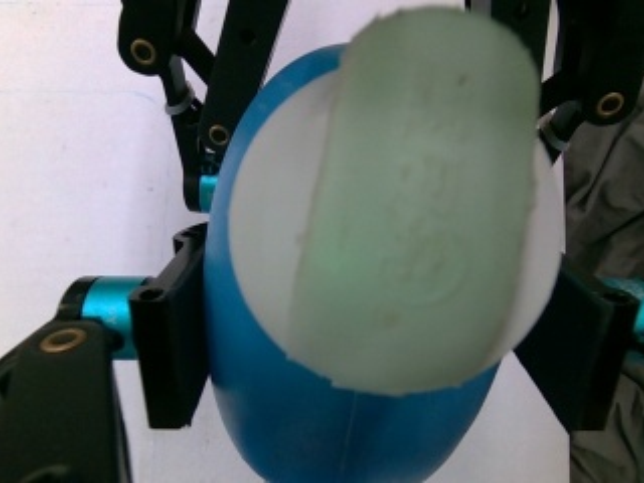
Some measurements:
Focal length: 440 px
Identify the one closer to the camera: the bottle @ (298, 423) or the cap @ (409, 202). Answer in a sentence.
From the camera's viewpoint, the closer of the bottle @ (298, 423) and the cap @ (409, 202) is the cap.
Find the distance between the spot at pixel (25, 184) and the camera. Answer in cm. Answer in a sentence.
From the lens, the spot at pixel (25, 184) is about 32.4 cm away.
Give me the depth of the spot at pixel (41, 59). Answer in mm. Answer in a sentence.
From the lens, the spot at pixel (41, 59) is about 335 mm away.
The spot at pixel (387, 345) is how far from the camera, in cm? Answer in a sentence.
The distance between the lens and the spot at pixel (387, 345) is 5.8 cm.
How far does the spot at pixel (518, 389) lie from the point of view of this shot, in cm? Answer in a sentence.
In this image, the depth of the spot at pixel (518, 389) is roughly 31.6 cm.
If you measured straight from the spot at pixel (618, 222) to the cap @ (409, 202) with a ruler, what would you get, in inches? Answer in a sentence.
The vector from the spot at pixel (618, 222) to the cap @ (409, 202) has a length of 15.8 in.
